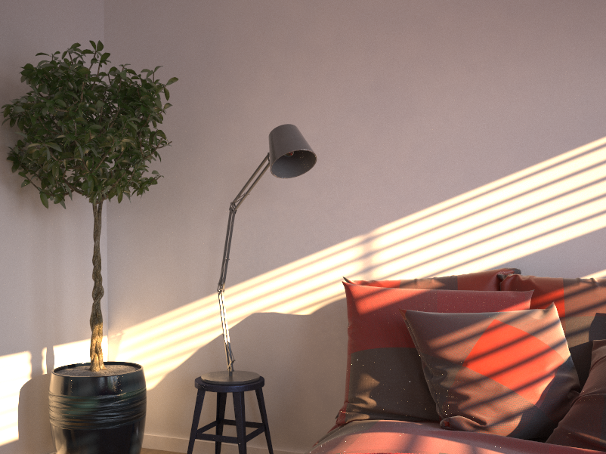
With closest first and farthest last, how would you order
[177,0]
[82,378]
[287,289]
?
[82,378], [287,289], [177,0]

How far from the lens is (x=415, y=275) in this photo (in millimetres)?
3136

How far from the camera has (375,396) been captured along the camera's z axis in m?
2.38

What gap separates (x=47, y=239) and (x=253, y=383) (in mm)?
1256

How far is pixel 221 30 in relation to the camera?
3533mm

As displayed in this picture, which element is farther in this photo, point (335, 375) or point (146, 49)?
point (146, 49)

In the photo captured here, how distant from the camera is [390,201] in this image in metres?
3.19

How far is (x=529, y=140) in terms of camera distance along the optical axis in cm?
298

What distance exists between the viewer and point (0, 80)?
121 inches

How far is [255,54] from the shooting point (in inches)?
136

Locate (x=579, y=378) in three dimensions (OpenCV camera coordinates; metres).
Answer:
(1.00, 0.55, 2.38)

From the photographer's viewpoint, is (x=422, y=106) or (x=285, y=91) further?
(x=285, y=91)

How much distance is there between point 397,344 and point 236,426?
963 mm

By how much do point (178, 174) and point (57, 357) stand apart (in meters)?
1.14

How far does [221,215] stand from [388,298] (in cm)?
122

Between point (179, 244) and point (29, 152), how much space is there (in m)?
0.96

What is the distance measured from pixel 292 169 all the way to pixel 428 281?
0.75 metres

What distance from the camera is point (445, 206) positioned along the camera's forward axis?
3.10 metres

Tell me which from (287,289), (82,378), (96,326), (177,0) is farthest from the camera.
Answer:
(177,0)

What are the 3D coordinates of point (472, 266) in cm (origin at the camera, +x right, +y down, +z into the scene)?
(77, 18, 304)

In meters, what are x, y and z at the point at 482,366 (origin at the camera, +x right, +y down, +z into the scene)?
(0.60, 0.46, 2.19)

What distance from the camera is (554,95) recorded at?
295 centimetres

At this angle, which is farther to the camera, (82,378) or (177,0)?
(177,0)
